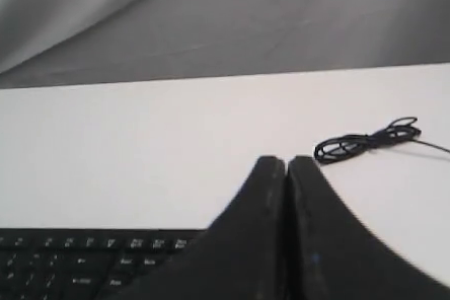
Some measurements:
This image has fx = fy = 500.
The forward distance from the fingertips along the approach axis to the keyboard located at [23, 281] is 8.5 inches.
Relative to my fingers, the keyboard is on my left.
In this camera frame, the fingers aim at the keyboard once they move down.
